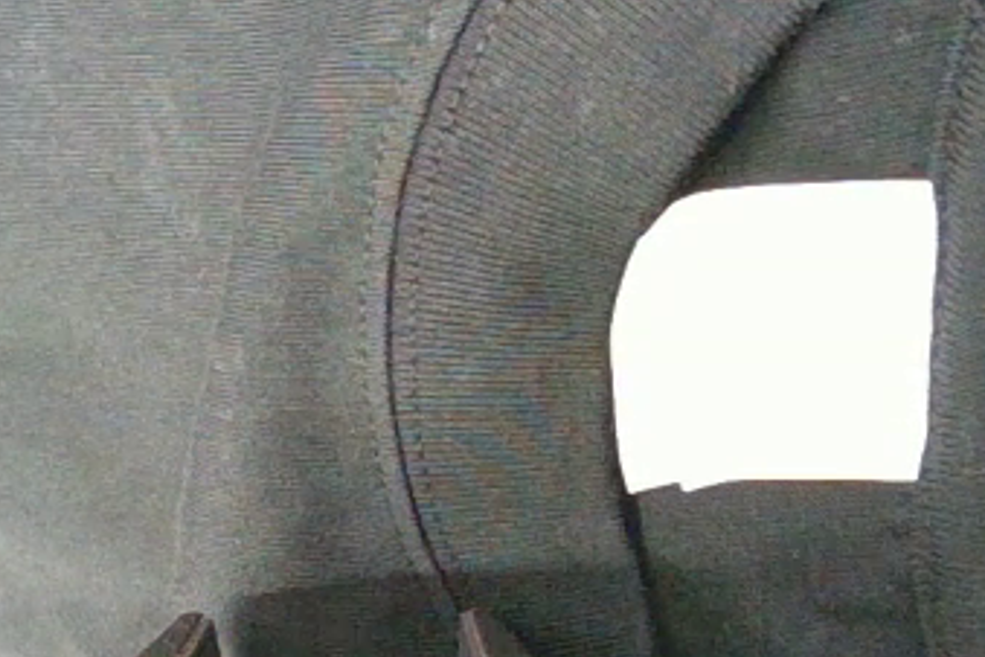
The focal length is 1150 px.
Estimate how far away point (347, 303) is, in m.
0.14
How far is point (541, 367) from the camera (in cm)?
12.6
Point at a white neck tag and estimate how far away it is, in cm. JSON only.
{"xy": [780, 335], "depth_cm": 11.5}
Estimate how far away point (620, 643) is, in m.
0.13
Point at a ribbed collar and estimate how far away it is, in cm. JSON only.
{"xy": [518, 219], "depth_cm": 12.3}
